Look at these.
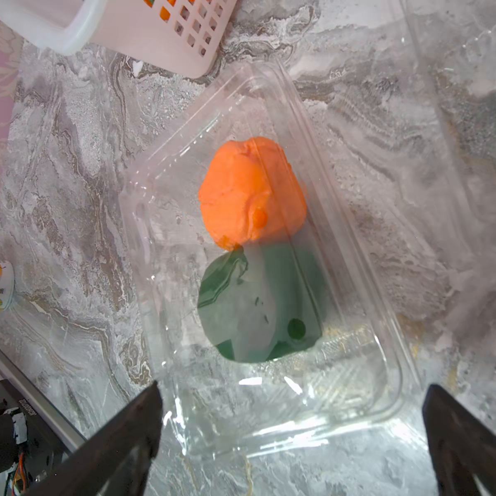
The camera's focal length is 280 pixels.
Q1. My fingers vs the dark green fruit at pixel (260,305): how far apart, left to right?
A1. 1.5 cm left.

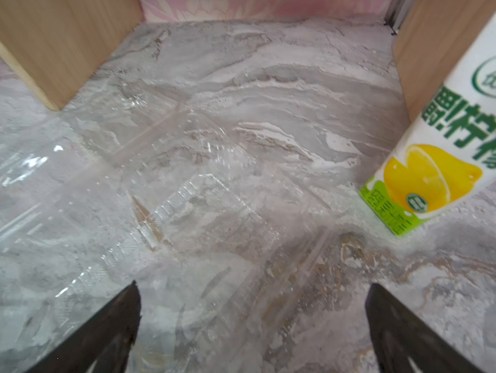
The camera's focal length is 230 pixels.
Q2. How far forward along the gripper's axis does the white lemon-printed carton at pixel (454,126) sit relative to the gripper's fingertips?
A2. 5.0 cm.

